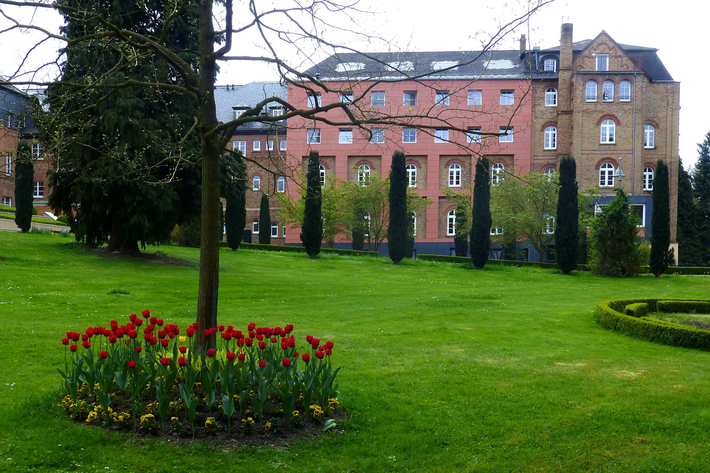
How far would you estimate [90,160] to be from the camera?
1980 centimetres

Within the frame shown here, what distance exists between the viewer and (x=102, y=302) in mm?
12625

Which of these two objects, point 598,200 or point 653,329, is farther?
point 598,200

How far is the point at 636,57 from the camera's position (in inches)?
1716

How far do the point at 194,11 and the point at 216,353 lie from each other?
657 centimetres

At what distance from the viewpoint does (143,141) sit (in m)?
19.3

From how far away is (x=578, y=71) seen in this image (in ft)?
142

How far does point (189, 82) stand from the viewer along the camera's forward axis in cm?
611

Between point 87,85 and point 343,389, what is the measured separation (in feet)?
16.7

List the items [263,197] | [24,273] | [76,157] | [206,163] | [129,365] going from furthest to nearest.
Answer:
[263,197]
[76,157]
[24,273]
[206,163]
[129,365]

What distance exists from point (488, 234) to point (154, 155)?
57.9 feet

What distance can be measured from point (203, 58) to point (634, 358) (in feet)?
26.8

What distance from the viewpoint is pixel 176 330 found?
545 centimetres

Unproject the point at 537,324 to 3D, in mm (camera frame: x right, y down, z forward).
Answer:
(4076, 1967, 12500)

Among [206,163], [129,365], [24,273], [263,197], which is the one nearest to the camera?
[129,365]

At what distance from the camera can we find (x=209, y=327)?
20.4 feet

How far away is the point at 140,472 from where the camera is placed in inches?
169

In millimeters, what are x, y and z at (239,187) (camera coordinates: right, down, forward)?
(-4477, -1902, 21734)

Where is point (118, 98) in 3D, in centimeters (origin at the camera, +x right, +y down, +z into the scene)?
(-822, -480, 1939)

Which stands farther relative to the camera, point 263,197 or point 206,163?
point 263,197

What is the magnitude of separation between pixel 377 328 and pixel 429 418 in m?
5.53

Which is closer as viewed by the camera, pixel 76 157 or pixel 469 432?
pixel 469 432

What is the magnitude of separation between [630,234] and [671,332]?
17.3 m
